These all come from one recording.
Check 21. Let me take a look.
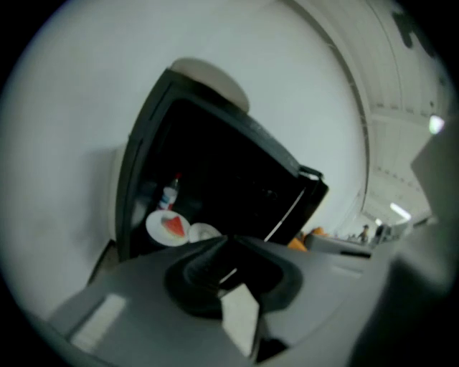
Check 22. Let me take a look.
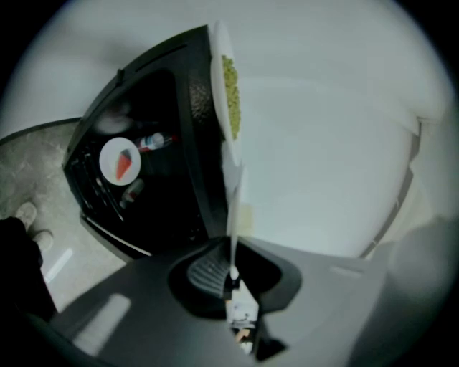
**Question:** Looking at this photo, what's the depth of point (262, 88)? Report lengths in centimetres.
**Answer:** 33.3

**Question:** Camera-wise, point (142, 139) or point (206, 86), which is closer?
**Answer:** point (206, 86)

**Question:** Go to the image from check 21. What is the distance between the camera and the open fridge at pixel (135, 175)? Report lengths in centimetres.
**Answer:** 12.5

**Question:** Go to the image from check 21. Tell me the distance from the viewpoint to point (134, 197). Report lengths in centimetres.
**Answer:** 13.6

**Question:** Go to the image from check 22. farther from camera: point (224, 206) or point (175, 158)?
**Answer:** point (175, 158)

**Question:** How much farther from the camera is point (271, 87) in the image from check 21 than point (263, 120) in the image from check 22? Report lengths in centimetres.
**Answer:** 8.4

